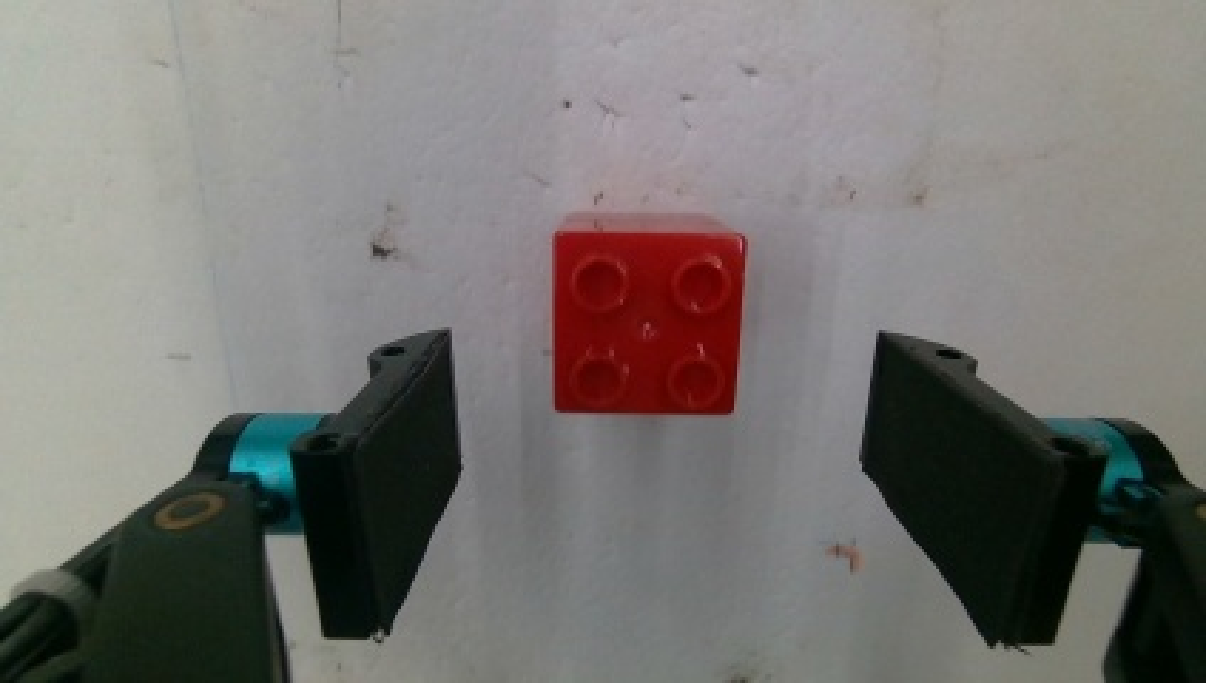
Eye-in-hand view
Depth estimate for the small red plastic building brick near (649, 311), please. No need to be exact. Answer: The small red plastic building brick near (649, 311) sits about 11 centimeters away.
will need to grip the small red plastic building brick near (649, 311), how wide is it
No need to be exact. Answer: That'd be about 3 centimeters.
